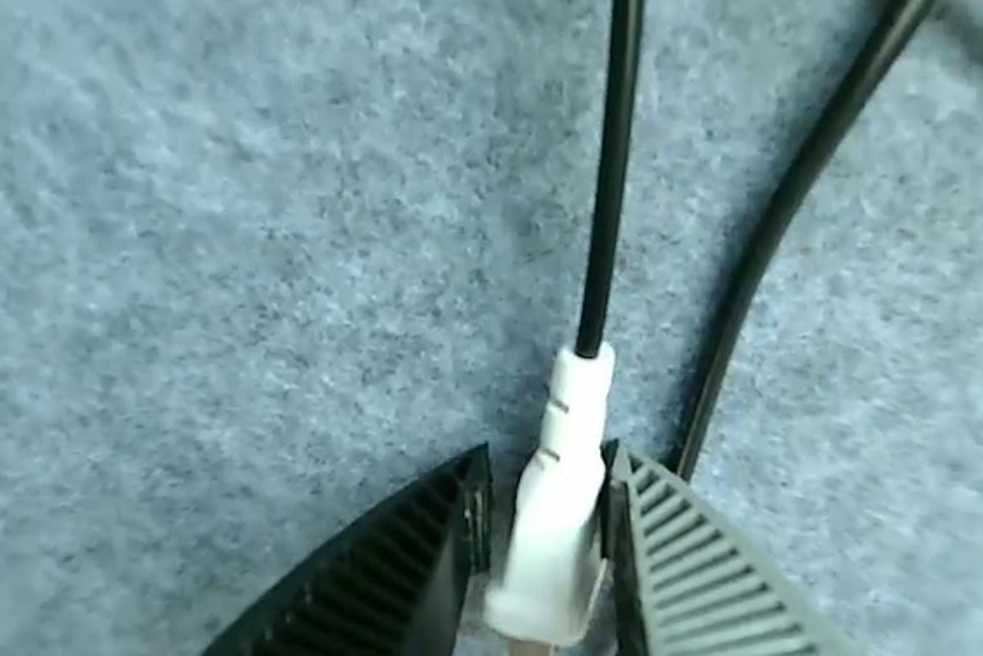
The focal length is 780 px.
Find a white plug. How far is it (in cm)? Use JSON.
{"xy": [540, 602], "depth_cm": 11.4}
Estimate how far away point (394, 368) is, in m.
0.114
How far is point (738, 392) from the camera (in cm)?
11.5
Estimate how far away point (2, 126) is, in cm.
10.2
